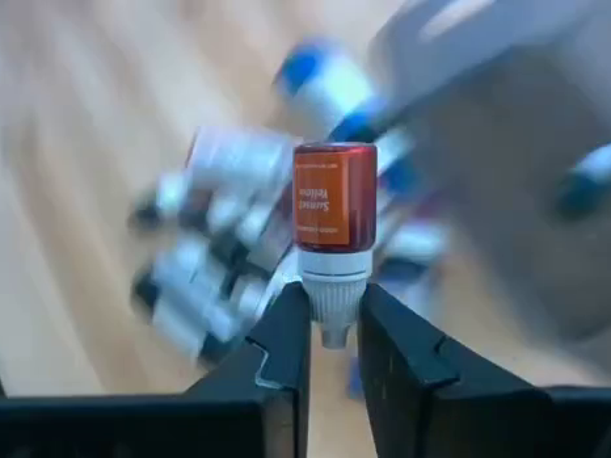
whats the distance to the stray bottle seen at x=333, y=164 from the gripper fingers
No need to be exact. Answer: The stray bottle seen at x=333, y=164 is 4 cm away.
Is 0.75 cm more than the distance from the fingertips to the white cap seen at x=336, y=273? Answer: No.
